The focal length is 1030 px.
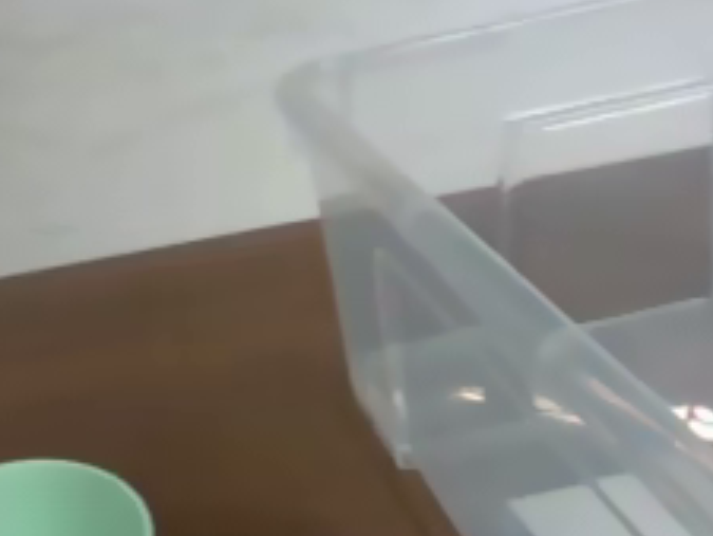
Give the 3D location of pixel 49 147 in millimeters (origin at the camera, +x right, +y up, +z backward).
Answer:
(-175, 70, -579)

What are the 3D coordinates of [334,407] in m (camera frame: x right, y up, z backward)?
(-0.010, -0.060, -0.452)

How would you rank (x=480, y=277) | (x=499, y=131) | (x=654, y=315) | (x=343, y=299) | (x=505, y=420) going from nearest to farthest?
(x=480, y=277), (x=505, y=420), (x=343, y=299), (x=499, y=131), (x=654, y=315)

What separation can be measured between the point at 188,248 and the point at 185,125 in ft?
0.24

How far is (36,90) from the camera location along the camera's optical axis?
565mm

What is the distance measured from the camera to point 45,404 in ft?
1.54

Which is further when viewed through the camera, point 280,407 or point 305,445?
point 280,407

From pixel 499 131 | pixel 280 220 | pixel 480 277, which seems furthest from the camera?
pixel 280 220

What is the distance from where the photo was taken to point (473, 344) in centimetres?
27.4

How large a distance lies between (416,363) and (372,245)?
0.04m

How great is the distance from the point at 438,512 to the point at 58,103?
327mm

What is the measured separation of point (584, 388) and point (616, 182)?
275 mm

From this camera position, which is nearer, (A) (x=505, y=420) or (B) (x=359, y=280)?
(A) (x=505, y=420)

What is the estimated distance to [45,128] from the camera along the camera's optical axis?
0.57 m

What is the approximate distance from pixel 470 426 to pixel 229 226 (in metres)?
0.33

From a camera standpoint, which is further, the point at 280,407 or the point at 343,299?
the point at 280,407

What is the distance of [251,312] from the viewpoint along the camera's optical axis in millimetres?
534

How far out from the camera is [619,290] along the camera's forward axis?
0.49 m

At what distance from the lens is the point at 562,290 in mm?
485

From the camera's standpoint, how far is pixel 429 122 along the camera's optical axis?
1.456ft

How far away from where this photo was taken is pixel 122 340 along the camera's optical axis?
51.9cm

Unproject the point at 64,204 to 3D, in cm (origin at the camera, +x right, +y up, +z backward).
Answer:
(-17.0, 3.9, -59.4)

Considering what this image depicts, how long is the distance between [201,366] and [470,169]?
0.15m
